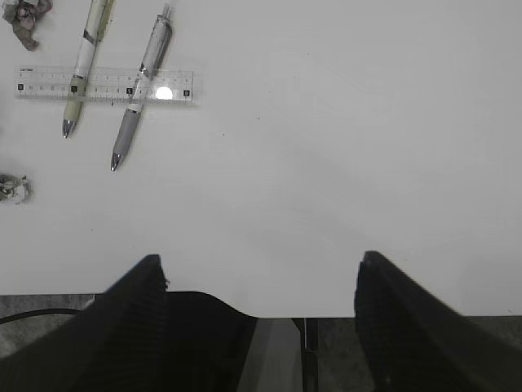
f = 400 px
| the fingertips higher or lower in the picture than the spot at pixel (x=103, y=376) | higher |
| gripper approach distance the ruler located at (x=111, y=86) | 25.5 centimeters |
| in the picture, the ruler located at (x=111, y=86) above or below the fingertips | above |
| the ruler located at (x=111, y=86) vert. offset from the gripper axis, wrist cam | up 0.3 centimeters |
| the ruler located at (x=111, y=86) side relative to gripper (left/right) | left |
